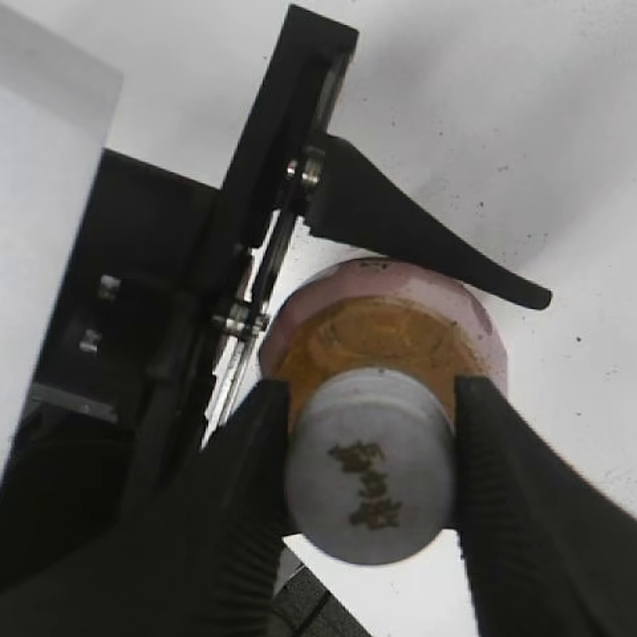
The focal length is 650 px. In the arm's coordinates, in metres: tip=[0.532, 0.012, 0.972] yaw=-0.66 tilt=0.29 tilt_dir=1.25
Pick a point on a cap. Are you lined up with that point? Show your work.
Cap: pixel (369, 479)
Going straight down, the gripper lands at: (375, 430)
Offset right in the image ≈ 0.001 m
Offset up in the image ≈ -0.003 m
Image right, in the arm's axes = (cos(yaw), sin(yaw)) = (cos(-0.66), sin(-0.66)) = (0.790, -0.613)
Image up, in the arm's axes = (-sin(yaw), cos(yaw)) = (0.613, 0.790)
Move = offset right * image right + offset up * image up = 0.001 * (0.790, -0.613) + (-0.003) * (0.613, 0.790) = (-0.001, -0.003) m
Target = tip + move = (0.532, 0.012) + (-0.001, -0.003) = (0.531, 0.009) m
Distance to move = sqrt((-0.001)^2 + (-0.003)^2) = 0.003 m
Lined up (within 0.02 m)? 0.003 < 0.02, so yes
